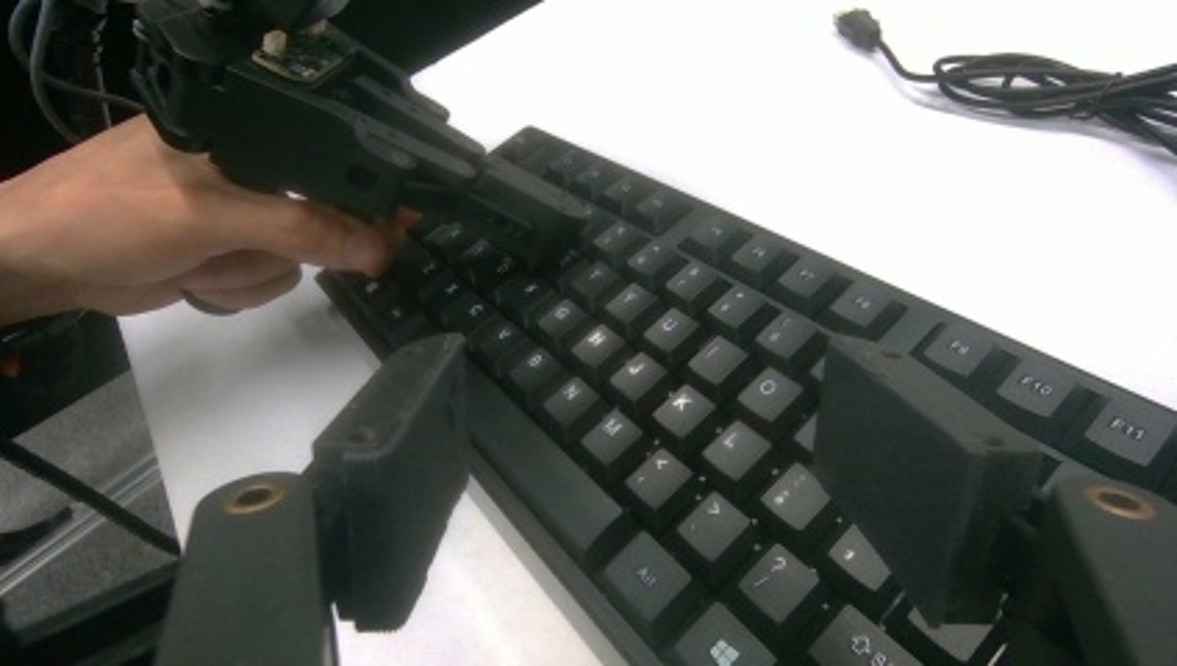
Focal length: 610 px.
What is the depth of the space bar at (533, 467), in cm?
16.8
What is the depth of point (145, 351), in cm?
28.7
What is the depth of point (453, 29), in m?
0.469
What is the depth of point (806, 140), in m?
0.271
